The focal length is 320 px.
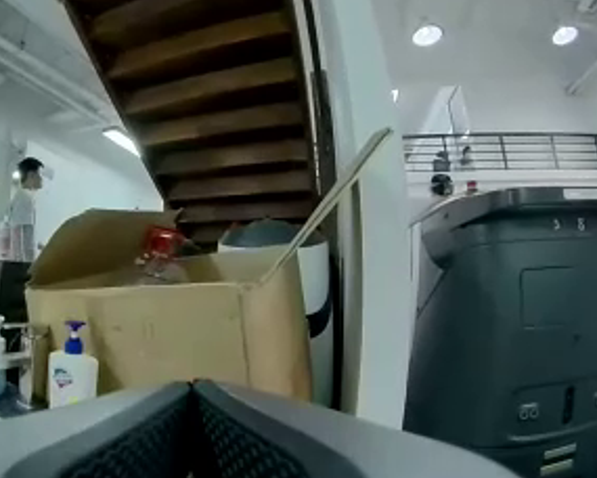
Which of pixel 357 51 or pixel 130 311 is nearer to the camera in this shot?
pixel 130 311

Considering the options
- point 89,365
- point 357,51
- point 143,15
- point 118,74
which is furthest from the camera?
point 118,74

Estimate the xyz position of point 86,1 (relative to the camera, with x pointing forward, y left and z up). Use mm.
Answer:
(1259, 1095, 1387)

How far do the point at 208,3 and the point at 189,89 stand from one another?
1.766ft

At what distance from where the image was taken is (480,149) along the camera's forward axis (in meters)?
5.194

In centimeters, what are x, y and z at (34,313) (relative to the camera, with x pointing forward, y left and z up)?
(48.8, 52.4, -16.1)

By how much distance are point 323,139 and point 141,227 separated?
5.264ft

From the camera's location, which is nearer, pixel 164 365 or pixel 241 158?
pixel 164 365

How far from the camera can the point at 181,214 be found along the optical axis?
2600mm

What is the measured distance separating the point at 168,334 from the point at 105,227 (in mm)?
357

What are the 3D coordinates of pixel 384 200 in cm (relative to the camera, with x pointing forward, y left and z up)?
(66.4, -17.5, 7.7)

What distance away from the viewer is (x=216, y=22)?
4.990 ft

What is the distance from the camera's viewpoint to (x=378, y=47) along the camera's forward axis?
71.3cm

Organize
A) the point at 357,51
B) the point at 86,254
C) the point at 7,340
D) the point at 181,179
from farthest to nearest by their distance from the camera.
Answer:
1. the point at 181,179
2. the point at 357,51
3. the point at 86,254
4. the point at 7,340

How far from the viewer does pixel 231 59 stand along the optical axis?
1680 mm

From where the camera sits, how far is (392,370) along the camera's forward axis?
2.044 feet

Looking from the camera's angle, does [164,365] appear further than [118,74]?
No

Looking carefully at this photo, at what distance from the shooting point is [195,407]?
0.096m

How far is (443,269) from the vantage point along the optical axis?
2.655ft

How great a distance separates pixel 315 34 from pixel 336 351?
183.5cm

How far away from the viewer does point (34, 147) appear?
7.136ft

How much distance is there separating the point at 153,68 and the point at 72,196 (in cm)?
186.9

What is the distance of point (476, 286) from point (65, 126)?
343.9 cm
